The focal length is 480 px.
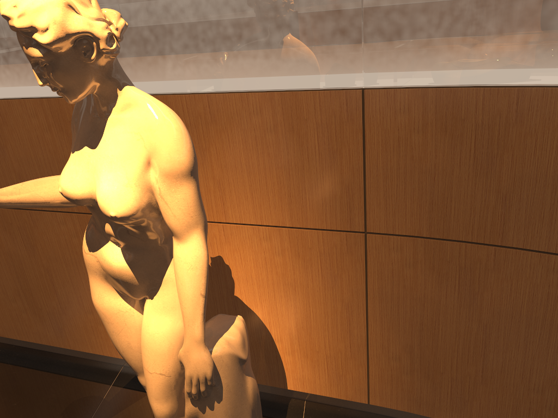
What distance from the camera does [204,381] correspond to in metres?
1.23

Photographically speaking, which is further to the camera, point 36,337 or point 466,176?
point 36,337

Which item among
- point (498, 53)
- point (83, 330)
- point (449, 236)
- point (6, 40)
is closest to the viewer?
point (498, 53)

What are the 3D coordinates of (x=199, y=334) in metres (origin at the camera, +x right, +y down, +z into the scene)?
(-0.20, 0.31, 1.21)

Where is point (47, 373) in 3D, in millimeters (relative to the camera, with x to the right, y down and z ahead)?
(-1245, 884, 2601)

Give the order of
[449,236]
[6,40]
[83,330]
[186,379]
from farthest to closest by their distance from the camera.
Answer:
[83,330] > [6,40] > [449,236] > [186,379]

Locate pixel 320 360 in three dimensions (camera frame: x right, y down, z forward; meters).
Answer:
(0.18, 0.65, 2.06)

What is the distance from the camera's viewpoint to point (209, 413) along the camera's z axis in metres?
1.32

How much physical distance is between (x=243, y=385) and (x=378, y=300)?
0.68 meters

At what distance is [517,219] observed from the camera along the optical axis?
151 cm

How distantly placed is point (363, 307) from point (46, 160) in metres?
1.48

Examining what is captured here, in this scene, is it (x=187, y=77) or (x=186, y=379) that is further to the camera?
(x=187, y=77)

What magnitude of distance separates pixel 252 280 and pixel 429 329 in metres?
0.72

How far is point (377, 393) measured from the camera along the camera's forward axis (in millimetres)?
2038

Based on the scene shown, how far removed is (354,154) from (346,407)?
4.05 feet

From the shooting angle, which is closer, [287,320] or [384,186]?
[384,186]

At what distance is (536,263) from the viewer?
1.54 metres

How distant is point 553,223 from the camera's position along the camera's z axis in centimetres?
147

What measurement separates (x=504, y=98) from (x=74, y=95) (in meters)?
1.15

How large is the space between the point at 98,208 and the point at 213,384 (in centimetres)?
54

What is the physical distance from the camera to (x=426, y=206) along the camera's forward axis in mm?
1623

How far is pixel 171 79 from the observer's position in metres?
1.75

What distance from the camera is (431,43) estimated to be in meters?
1.42
